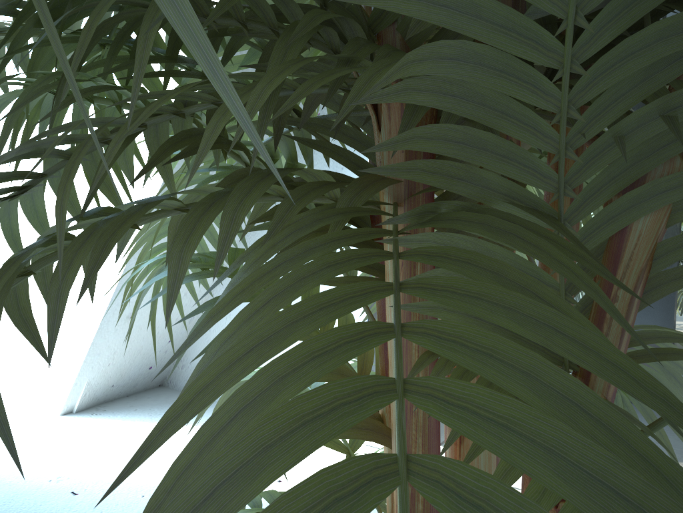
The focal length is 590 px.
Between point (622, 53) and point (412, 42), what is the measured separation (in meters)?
0.11

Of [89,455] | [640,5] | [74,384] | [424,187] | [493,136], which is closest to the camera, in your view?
[640,5]

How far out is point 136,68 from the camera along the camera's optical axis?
237mm

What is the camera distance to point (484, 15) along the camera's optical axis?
196 millimetres

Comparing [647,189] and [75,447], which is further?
[75,447]

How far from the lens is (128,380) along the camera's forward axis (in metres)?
2.26

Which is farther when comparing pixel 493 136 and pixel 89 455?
pixel 89 455

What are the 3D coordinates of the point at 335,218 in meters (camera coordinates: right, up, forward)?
(0.00, 0.02, 0.26)

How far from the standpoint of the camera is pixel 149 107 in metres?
0.23

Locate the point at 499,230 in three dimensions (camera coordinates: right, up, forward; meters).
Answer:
(0.06, 0.01, 0.22)

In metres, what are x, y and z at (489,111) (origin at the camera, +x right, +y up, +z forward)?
(0.06, 0.06, 0.23)

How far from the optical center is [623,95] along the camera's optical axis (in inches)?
8.7

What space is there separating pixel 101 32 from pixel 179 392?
7.32ft

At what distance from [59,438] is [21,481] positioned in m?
0.30

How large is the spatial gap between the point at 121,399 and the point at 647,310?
1.86 metres

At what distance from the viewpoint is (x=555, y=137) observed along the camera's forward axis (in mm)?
229

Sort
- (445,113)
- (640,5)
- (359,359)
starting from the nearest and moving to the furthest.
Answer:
(640,5)
(445,113)
(359,359)

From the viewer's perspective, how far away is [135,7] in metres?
0.42

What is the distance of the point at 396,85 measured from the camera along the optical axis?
0.20m

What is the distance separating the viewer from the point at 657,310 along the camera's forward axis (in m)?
1.36

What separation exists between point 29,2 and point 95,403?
2.11 m

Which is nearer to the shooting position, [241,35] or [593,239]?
[593,239]

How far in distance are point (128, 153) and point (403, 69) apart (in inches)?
8.6
